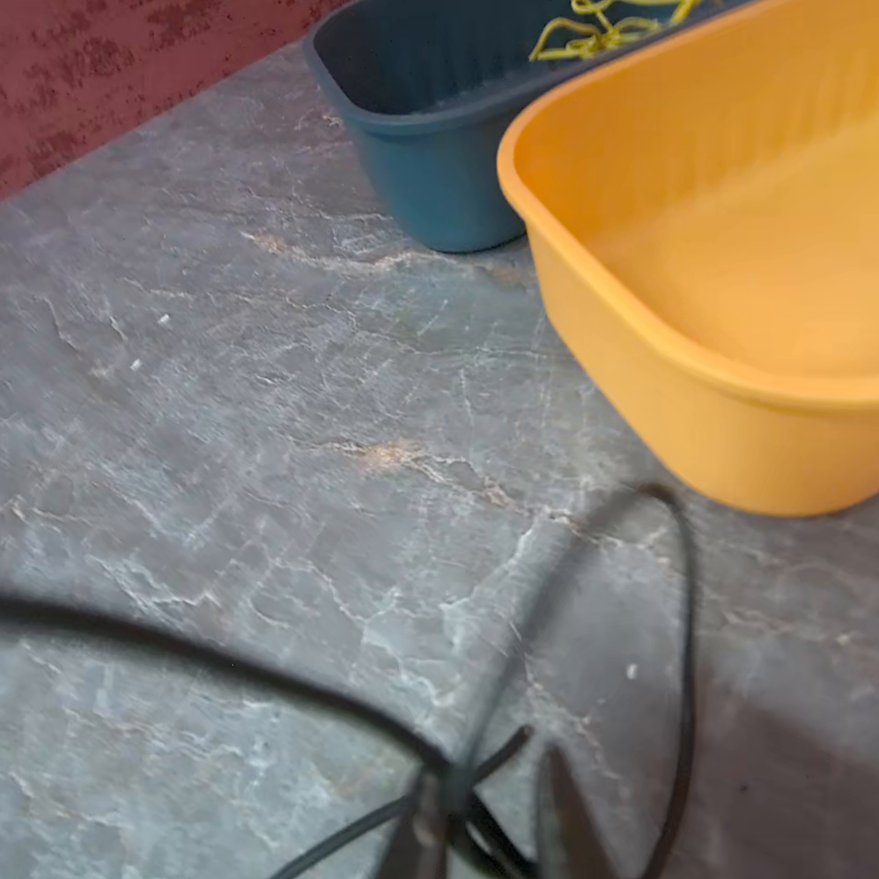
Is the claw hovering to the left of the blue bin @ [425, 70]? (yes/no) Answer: No
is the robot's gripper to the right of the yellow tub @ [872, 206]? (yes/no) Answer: No
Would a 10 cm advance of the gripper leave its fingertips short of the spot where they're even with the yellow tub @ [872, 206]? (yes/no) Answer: Yes
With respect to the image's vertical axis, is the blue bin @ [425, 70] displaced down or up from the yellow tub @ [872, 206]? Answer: Up
